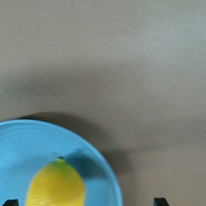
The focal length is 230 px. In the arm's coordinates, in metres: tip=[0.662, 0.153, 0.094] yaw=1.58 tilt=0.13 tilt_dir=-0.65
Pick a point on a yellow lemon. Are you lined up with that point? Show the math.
Yellow lemon: pixel (55, 202)
Going straight down, the gripper lands at: (97, 158)
Offset right in the picture ≈ -0.035 m
Offset up in the picture ≈ -0.028 m
Picture right, in the arm's axes = (cos(yaw), sin(yaw)) = (cos(1.58), sin(1.58)) = (-0.009, 1.000)
Picture up, in the arm's axes = (-sin(yaw), cos(yaw)) = (-1.000, -0.009)
Move = offset right × picture right + offset up × picture up = -0.035 × (-0.009, 1.000) + (-0.028) × (-1.000, -0.009) = (0.028, -0.035) m
Goal = tip + move = (0.662, 0.153) + (0.028, -0.035) = (0.690, 0.118) m
Length of the move = √(0.028² + (-0.035)²) = 0.045 m
Lined up (within 0.02 m)? 0.045 ≥ 0.02, so no
